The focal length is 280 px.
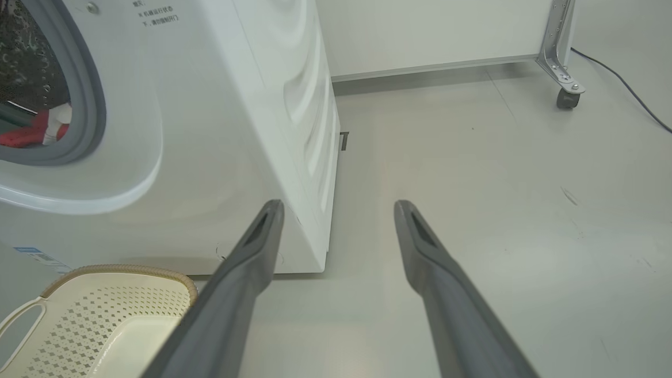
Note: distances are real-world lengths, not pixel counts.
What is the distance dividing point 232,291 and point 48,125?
0.43 m

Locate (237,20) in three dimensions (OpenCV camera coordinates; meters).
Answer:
(-0.085, -0.144, 0.241)

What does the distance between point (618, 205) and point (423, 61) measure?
56.6cm

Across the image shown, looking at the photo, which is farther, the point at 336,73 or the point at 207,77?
the point at 336,73

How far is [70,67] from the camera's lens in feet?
0.78

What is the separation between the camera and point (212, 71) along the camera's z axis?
0.22 meters

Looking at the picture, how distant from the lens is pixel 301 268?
0.46m

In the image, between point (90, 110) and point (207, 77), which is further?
point (90, 110)

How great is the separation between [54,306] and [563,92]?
3.614ft

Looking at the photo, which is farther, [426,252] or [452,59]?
[452,59]

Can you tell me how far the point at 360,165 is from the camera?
2.275 ft

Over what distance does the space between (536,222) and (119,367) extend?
2.493 ft

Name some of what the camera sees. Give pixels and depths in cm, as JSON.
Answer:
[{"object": "washing machine", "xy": [219, 120], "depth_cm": 25.5}]

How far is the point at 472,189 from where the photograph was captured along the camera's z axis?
1.913 ft

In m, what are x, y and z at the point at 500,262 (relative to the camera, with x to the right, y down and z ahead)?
(0.268, 0.120, 0.463)

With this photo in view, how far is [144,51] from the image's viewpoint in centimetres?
21.3

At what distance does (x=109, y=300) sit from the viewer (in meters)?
0.44

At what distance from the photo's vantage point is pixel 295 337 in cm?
43.0
